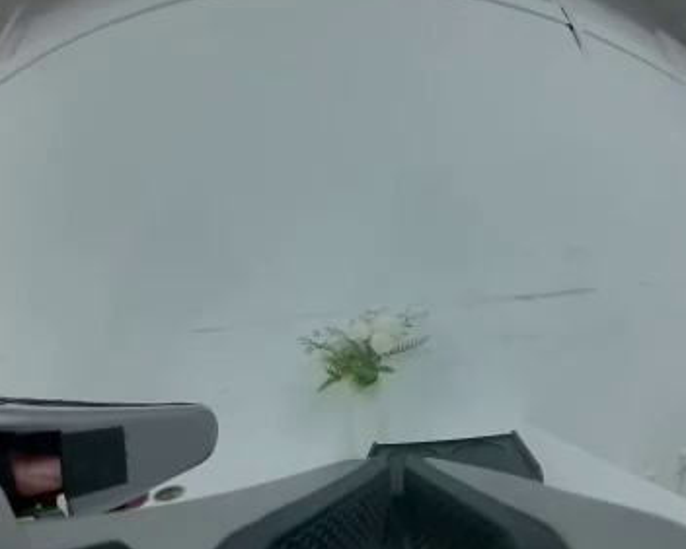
depth at pixel <402, 398> - 56cm
camera-to-pixel <330, 55> distance - 70cm
pixel <414, 61> camera range - 71cm
pixel <495, 242> z distance from camera - 62cm
